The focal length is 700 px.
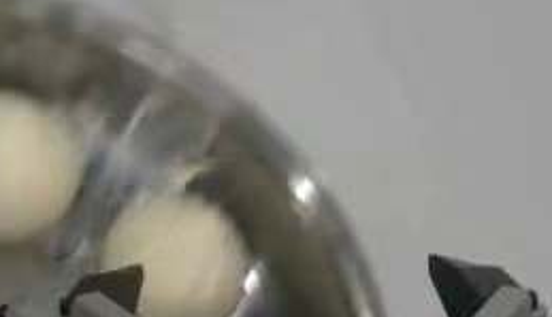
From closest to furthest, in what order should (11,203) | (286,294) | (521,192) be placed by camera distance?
1. (11,203)
2. (286,294)
3. (521,192)

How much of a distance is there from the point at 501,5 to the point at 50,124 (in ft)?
1.169

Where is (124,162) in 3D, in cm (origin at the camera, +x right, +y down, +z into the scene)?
(-8.8, 0.2, 40.5)

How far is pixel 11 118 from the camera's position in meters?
0.329

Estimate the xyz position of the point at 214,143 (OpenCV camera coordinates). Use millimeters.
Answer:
(-36, -9, 404)

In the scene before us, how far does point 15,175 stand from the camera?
1.054 feet

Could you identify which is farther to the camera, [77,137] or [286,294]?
[77,137]

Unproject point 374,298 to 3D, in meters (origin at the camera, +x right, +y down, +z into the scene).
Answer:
(0.044, 0.064, 0.327)

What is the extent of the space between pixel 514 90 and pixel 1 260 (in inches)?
14.84

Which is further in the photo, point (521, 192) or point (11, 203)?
point (521, 192)

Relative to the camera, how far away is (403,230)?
1.931 ft

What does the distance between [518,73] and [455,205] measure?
113mm

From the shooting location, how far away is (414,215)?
58.3 cm

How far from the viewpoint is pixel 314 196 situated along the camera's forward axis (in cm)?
36.3

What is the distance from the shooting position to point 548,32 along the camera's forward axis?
50.6 centimetres

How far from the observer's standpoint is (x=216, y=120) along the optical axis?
0.401 m

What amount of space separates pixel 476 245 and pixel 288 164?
22.9 centimetres

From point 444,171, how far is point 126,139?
272mm

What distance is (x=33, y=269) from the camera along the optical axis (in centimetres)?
33.1

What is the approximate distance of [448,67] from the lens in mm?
564

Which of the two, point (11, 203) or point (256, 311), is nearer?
point (11, 203)

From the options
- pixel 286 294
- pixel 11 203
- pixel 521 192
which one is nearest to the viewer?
pixel 11 203

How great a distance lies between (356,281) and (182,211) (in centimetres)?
9.3
